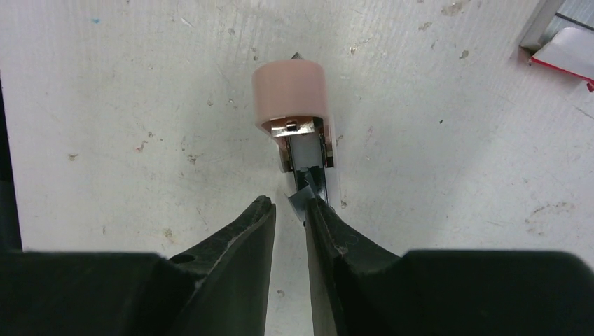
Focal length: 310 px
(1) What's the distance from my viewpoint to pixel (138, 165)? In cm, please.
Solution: About 17.2 centimeters
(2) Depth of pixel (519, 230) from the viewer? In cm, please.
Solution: About 16.9 centimeters
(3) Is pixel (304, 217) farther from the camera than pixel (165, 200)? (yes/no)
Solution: No
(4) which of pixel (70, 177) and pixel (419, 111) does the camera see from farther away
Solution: Pixel (70, 177)
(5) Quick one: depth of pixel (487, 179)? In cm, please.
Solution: About 15.9 centimeters
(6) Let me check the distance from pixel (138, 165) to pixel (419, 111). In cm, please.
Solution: About 15.4 centimeters
